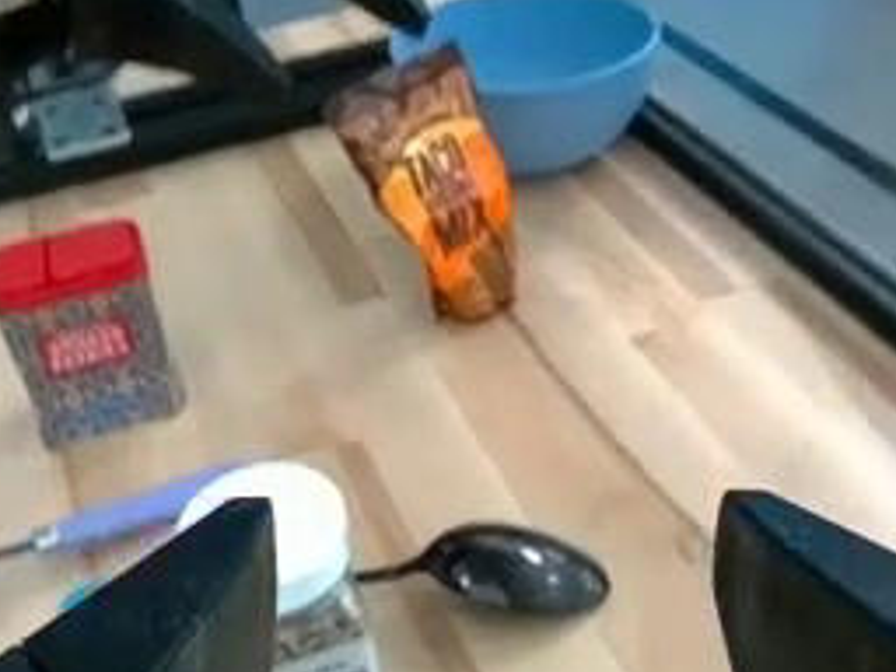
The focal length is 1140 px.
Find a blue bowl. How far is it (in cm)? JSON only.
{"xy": [554, 40], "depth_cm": 69.0}
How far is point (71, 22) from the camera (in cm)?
36.6
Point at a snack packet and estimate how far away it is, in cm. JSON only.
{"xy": [407, 113], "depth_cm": 51.3}
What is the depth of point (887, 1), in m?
2.972
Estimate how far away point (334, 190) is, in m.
0.662
